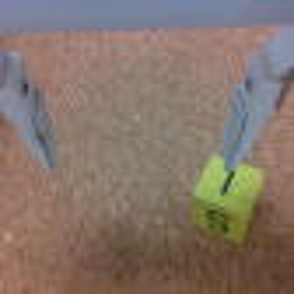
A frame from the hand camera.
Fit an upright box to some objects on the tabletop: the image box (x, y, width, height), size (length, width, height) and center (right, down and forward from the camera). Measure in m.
1. yellow cube: [192, 158, 70, 84]; [0.035, 0.035, 0.036]; [0.051, 0.034, 0.237] m

